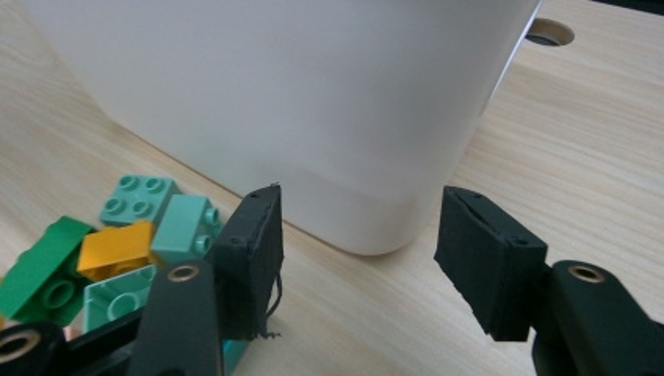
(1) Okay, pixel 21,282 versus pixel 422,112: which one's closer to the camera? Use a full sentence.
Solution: When pixel 21,282 and pixel 422,112 are compared by distance to the camera, the closer is pixel 422,112.
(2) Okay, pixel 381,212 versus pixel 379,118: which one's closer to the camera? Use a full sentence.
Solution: When pixel 381,212 and pixel 379,118 are compared by distance to the camera, the closer is pixel 379,118.
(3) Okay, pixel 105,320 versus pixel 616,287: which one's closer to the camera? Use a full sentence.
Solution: When pixel 105,320 and pixel 616,287 are compared by distance to the camera, the closer is pixel 616,287.
